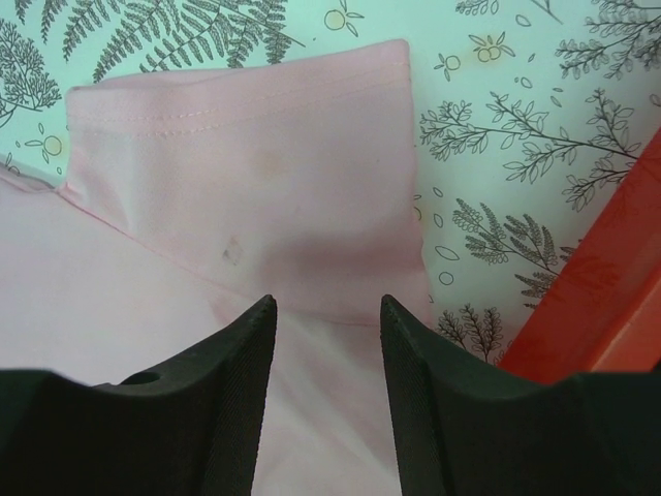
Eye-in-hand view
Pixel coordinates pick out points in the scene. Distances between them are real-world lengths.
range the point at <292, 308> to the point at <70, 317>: 11.6 cm.
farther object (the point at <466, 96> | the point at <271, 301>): The point at <466, 96>.
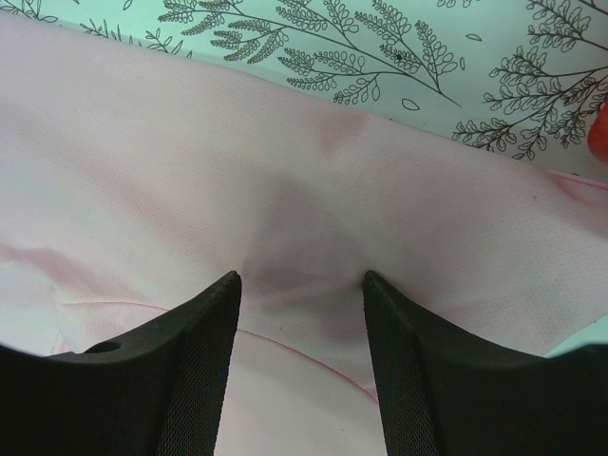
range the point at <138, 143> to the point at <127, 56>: 3.4 cm.
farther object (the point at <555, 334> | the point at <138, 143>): The point at <138, 143>.
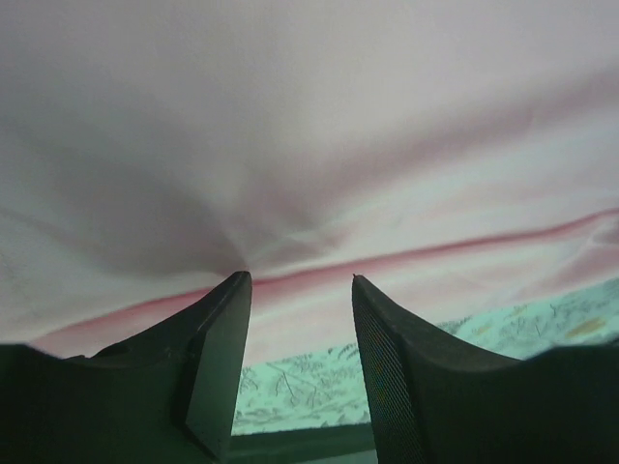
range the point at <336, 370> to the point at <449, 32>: 24.9 cm.
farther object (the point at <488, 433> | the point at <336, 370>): The point at <336, 370>.
